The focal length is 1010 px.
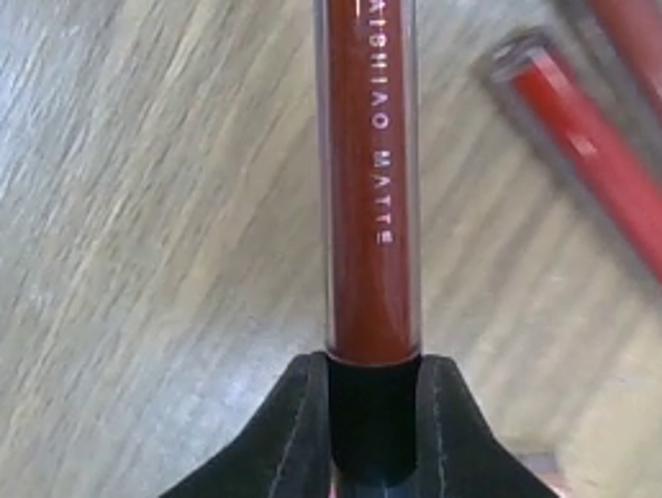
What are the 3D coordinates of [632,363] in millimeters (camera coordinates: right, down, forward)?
(61, 23, 198)

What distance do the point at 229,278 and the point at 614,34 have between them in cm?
8.1

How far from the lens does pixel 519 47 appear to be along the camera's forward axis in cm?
17.3

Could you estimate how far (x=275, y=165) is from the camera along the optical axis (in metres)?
0.182

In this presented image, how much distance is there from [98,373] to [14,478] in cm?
2.7

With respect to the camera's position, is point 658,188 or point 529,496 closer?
point 529,496

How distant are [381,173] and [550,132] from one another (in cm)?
5.7

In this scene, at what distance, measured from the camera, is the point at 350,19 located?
12.3 cm

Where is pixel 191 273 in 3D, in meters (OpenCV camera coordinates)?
(-0.025, 0.004, 0.186)

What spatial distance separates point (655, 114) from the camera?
0.581ft

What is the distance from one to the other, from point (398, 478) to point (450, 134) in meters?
0.067

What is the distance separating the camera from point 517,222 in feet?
0.617

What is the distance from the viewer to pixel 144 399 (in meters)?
0.192

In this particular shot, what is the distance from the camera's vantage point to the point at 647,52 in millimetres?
172

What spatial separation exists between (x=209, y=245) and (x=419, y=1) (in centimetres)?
5.7

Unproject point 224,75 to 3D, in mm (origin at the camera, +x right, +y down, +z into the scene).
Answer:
(-18, -30, 177)

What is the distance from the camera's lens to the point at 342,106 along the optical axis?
5.02 inches

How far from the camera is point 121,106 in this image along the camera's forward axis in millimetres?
177

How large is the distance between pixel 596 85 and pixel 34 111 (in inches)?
3.87
